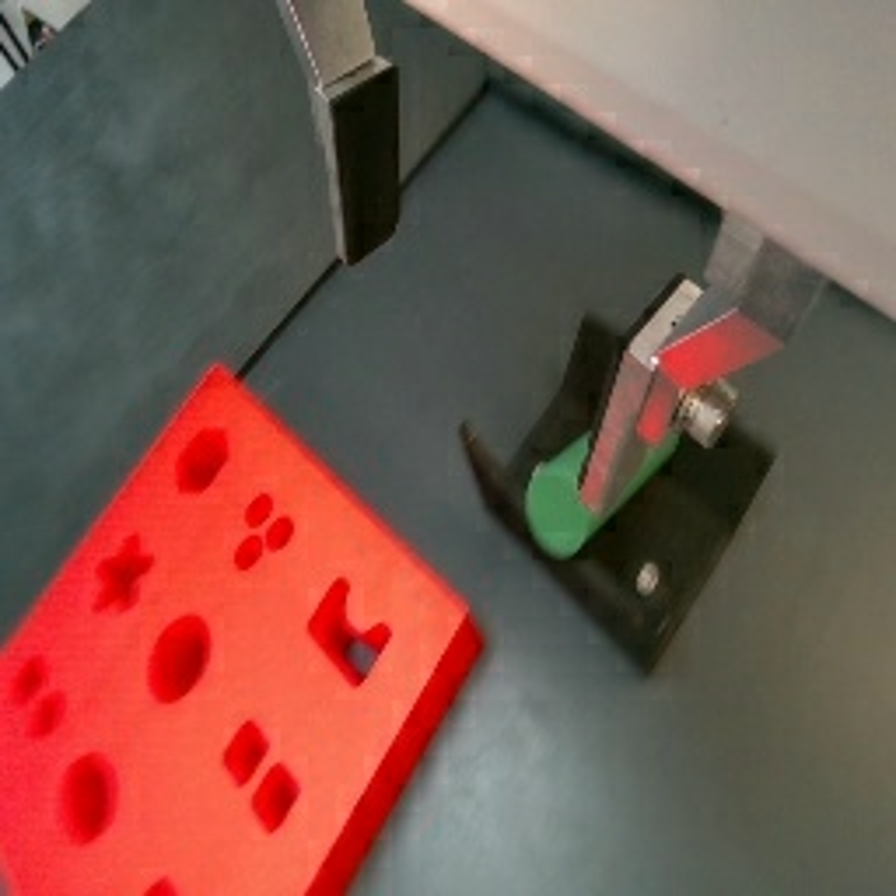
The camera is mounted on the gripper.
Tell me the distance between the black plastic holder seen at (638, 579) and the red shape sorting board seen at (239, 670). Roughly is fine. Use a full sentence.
Between the black plastic holder seen at (638, 579) and the red shape sorting board seen at (239, 670), the distance is 22 cm.
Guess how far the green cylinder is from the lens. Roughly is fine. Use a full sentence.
As far as I can tell, the green cylinder is 25 cm from the camera.
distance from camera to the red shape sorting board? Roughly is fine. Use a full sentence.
Along the camera's viewing axis, the red shape sorting board is 29 cm out.
